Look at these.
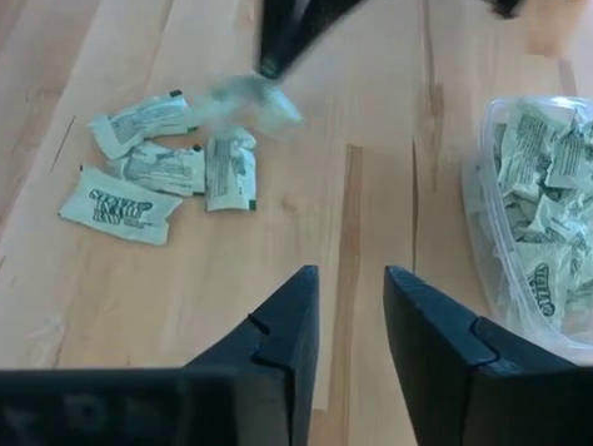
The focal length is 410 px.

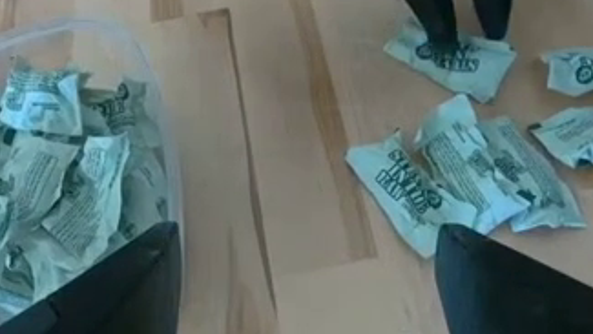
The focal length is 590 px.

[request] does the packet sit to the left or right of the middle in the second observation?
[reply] Right.
